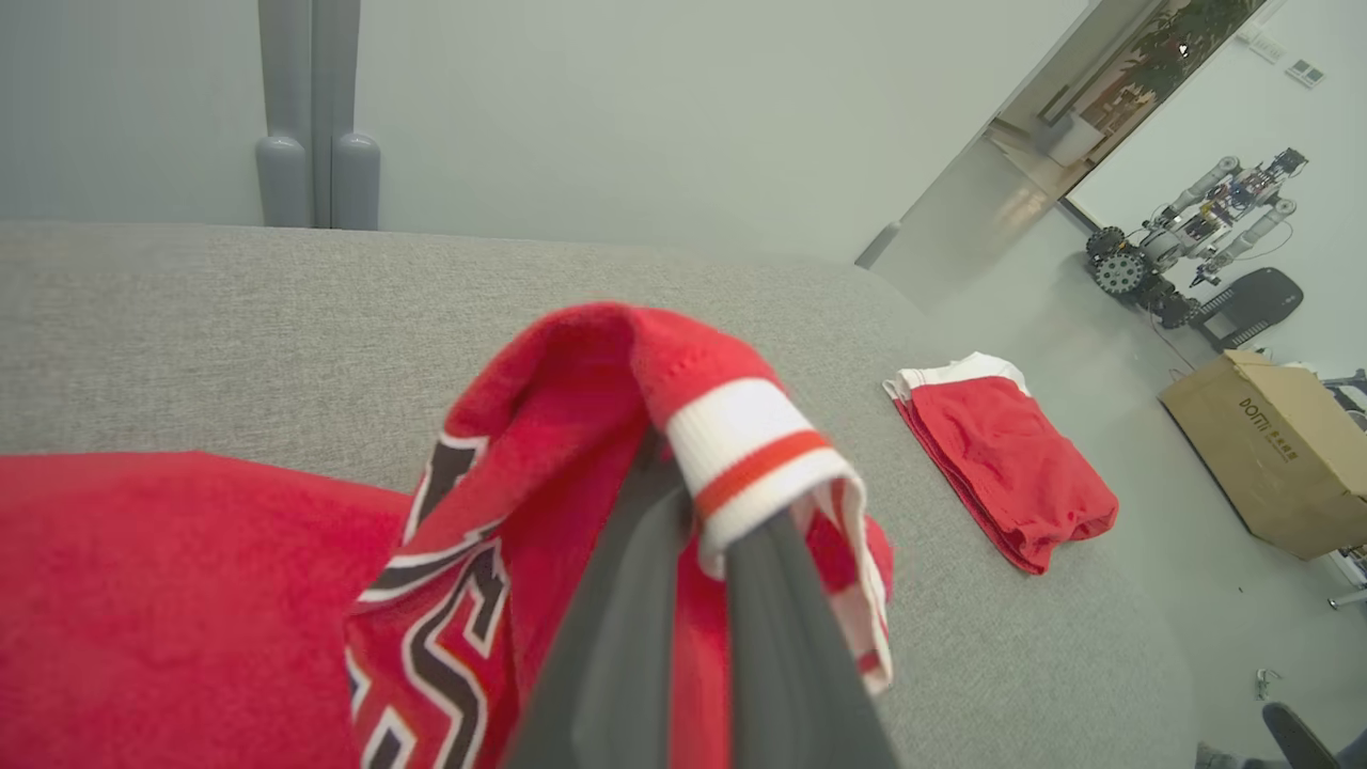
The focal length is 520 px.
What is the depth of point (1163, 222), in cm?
265.0
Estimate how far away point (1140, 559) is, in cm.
117.2
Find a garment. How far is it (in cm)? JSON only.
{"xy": [1027, 484], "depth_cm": 35.8}
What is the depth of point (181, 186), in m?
0.456
